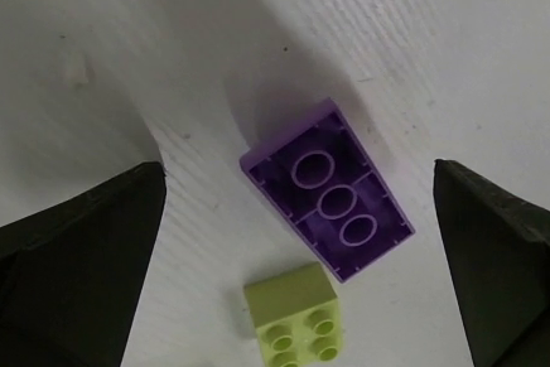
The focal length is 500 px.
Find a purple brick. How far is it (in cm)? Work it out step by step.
Position in the image: (314, 172)
Edge pixels: (289, 221), (372, 165)
Size in the image = √((372 - 289)² + (221 - 165)²) = 100 px
Physical size ≈ 3.1 cm
Distance = focal length × physical size / size in the image = 500 × 3.1 / 100 = 15.5 cm
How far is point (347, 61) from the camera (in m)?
0.15
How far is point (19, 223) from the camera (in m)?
0.10
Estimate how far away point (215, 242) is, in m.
0.17
